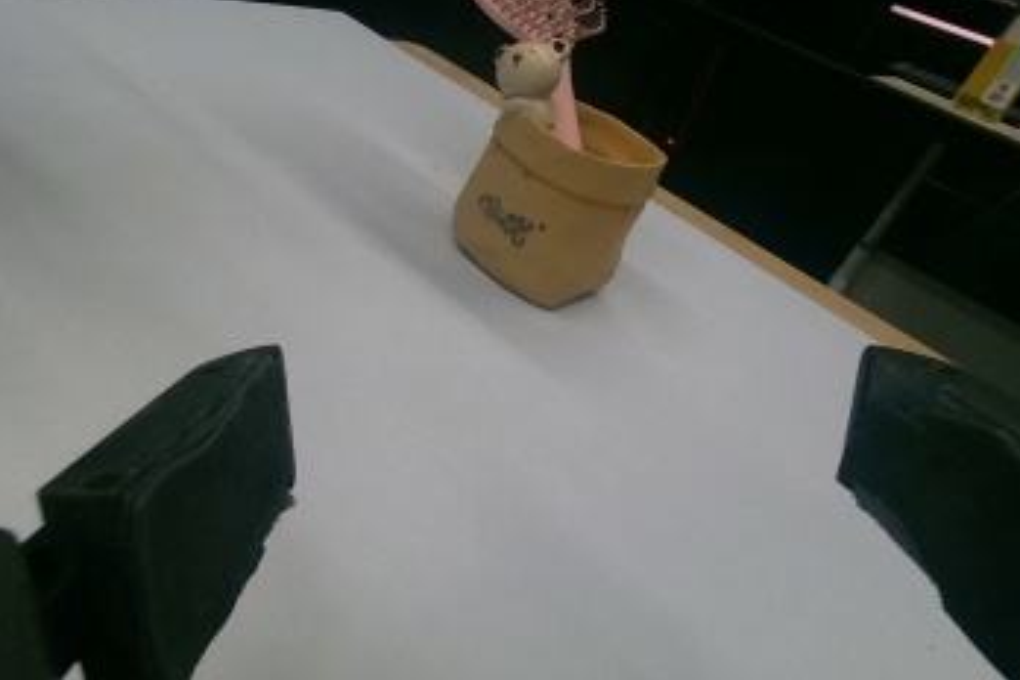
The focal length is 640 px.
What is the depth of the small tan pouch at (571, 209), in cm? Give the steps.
True size ≈ 7.5 cm
Opposite edges: (479, 163), (626, 236)
Size in the image = √((626 - 479)² + (236 - 163)²) = 164 px
Depth = focal length · true size / size in the image = 640 · 7.5 / 164 = 29.3 cm
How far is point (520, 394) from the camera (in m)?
0.25
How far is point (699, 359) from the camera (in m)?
0.31
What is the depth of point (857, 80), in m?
1.01
